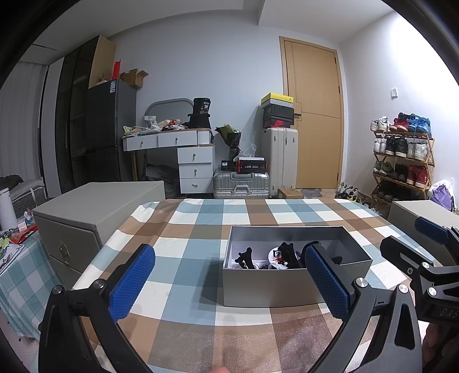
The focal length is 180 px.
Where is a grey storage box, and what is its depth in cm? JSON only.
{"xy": [97, 206], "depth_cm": 36.4}
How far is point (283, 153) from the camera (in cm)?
159.1
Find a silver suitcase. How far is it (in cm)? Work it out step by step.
Position in the image: (228, 184)
Endpoints: (213, 184), (269, 184)
Apparent size = 269 - 213 = 56 px
Actual size ≈ 46.9 cm
Distance = focal length · actual size / apparent size = 180 · 46.9 / 56 = 150.8 cm
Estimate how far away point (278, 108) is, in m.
1.557
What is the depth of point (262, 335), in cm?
14.2
